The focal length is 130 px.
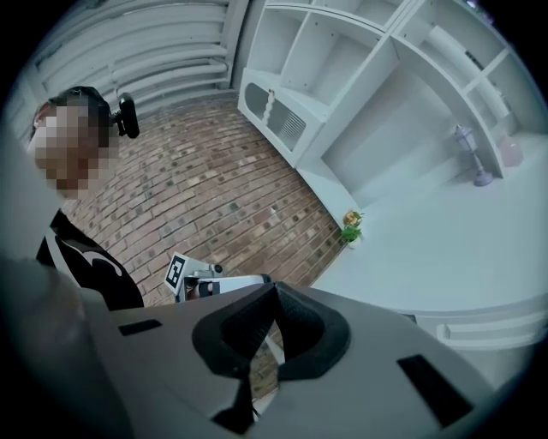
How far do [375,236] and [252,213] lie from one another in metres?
0.59

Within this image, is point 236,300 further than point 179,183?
No

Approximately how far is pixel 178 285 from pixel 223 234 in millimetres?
429

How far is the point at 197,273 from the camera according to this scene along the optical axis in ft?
0.62

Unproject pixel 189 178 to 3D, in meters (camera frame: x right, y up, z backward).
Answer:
(-0.467, 0.219, -0.618)

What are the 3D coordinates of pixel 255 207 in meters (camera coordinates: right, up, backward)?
(-0.103, 0.058, -0.682)

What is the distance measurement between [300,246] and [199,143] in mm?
905

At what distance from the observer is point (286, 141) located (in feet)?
2.08

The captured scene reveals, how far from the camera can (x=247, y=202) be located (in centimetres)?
67.8

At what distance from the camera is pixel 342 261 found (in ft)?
1.70

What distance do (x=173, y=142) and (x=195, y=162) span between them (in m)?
0.27

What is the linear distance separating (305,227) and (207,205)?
1.777ft

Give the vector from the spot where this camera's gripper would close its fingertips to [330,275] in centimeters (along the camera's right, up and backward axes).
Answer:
(23.6, -18.0, -37.6)

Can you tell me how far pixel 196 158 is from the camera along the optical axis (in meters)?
0.67

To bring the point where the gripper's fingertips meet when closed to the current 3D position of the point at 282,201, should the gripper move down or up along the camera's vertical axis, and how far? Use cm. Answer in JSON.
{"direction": "up", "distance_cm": 15.6}

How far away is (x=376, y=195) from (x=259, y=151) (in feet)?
2.68

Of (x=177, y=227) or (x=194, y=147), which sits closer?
(x=177, y=227)

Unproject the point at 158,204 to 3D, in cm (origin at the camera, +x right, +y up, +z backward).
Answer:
(-58.4, 7.2, -52.1)

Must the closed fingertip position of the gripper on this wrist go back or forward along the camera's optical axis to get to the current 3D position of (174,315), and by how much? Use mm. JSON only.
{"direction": "back", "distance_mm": 63}

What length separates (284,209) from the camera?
0.73 metres

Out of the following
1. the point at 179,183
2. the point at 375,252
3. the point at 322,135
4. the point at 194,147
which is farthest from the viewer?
the point at 194,147

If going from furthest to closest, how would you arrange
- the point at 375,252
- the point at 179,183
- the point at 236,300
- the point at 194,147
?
1. the point at 194,147
2. the point at 179,183
3. the point at 375,252
4. the point at 236,300

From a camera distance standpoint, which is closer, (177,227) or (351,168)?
(177,227)

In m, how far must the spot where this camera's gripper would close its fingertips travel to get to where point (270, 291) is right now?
0.01

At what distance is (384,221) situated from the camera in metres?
0.50

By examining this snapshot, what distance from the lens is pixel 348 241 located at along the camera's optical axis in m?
0.54

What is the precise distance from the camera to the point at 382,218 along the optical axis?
53.0 centimetres
